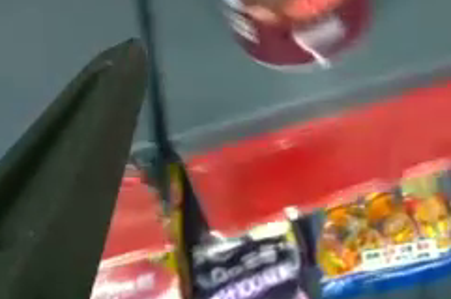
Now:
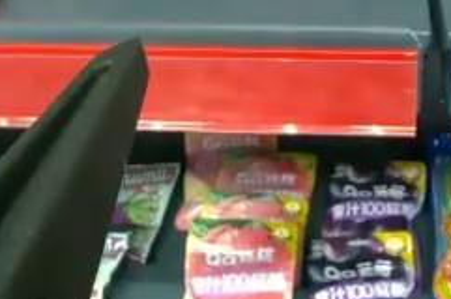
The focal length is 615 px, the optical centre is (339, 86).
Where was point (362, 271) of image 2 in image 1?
[248, 264]
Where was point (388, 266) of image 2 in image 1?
[272, 250]
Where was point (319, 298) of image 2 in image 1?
out of view
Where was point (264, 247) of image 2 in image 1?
[143, 273]
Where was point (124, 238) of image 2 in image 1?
out of view
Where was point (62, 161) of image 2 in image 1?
on the gripper
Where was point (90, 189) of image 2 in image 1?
on the gripper
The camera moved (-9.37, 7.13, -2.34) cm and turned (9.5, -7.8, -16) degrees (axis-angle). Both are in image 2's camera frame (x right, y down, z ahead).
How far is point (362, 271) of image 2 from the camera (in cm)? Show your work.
Match in image 1: (248, 264)
Lens distortion: small
Corrected for the turn = (248, 264) rotated by (-9.5, 7.8, 16) degrees = (267, 353)
Shift in x = 267 - 362 = -95 px
Pixels from centre = 267 - 339 = -72 px
Depth = (focal length · move right - pixels from centre · move ahead) / shift = (615 · (-9.37) - (-72) · (-2.34)) / (-95) = (-5762.55 - 168.48) / (-95) = -5931.03 / (-95) = 62.4 cm
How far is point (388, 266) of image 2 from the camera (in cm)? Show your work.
Match in image 1: (272, 250)
Lens distortion: small
Corrected for the turn = (272, 250) rotated by (-9.5, 7.8, 16) degrees = (294, 347)
Shift in x = 294 - 388 = -94 px
Pixels from centre = 294 - 339 = -45 px
Depth = (focal length · move right - pixels from centre · move ahead) / shift = (615 · (-9.37) - (-45) · (-2.34)) / (-94) = (-5762.55 - 105.3) / (-94) = -5867.85 / (-94) = 62.4 cm
